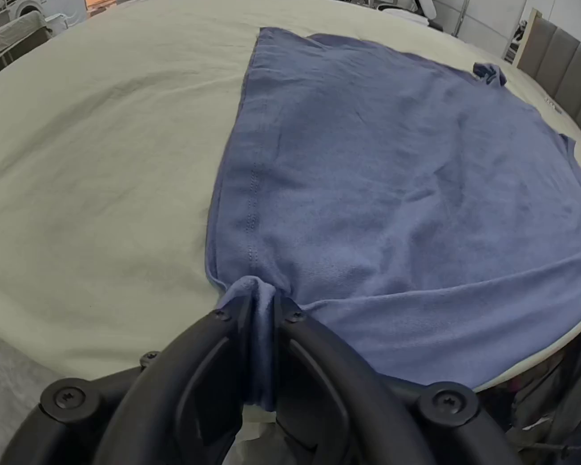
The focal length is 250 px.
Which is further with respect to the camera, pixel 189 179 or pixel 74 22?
pixel 74 22

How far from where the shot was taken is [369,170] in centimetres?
16.5

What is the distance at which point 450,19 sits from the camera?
217.8cm

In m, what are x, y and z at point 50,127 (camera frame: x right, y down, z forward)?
(-0.228, -0.090, 0.151)

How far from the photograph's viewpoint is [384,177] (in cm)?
16.4

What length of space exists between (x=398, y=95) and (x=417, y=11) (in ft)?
9.37

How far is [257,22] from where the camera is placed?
0.35 meters

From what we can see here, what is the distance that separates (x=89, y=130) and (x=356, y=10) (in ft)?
2.90

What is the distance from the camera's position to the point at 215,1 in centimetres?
48.2

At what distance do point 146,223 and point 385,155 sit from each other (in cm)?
16.9

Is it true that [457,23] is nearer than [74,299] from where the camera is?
No

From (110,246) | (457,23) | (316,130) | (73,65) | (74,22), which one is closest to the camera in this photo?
(110,246)

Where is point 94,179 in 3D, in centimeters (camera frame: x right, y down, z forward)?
(-13.1, -3.1, 13.3)

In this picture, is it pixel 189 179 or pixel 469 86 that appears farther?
pixel 469 86

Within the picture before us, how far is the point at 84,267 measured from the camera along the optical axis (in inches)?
4.10

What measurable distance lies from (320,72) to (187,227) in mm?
220

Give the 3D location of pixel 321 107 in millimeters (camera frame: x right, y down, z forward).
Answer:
(29, -105, 196)

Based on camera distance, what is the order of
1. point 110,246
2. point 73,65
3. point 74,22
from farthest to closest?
point 74,22 → point 73,65 → point 110,246

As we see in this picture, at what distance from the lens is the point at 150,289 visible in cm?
10.7

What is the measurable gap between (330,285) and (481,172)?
207 millimetres

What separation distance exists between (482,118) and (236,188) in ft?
1.08

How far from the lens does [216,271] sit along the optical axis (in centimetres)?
11.7

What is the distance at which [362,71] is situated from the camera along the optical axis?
0.25 meters
